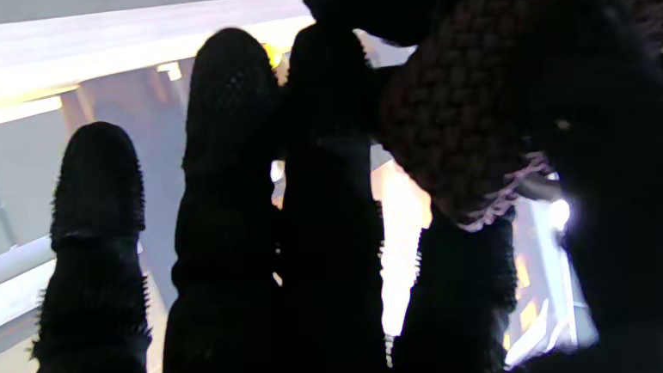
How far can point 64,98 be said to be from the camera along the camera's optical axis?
1.137ft

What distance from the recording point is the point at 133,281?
108 millimetres

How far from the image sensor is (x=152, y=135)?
0.401 meters

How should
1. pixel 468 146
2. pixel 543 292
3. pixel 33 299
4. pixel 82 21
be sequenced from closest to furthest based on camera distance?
pixel 468 146, pixel 33 299, pixel 82 21, pixel 543 292

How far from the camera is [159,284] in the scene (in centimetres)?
39.8

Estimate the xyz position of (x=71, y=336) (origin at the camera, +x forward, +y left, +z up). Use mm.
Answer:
(98, 55, -32)

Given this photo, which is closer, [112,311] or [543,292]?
[112,311]

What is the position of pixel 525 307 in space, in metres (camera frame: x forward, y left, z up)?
(1.039, -0.405, -0.250)

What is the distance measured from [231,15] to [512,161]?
44.2 centimetres

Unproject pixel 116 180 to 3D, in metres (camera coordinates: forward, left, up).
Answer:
(0.108, 0.051, 0.001)

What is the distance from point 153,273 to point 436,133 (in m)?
0.353

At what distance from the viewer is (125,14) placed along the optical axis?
38.9 centimetres

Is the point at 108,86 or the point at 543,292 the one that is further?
the point at 543,292

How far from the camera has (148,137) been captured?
0.398m

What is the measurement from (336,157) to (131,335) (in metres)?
0.060

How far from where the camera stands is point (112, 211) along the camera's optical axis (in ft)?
0.347

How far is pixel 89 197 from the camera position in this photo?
0.105 metres

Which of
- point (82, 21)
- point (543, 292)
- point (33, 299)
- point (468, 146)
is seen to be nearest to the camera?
point (468, 146)

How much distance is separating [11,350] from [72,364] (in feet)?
0.945

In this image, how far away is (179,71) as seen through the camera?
42.5 centimetres

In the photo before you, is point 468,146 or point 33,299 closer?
point 468,146

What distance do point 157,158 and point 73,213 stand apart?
1.032 ft

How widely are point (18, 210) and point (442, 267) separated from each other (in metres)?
0.322
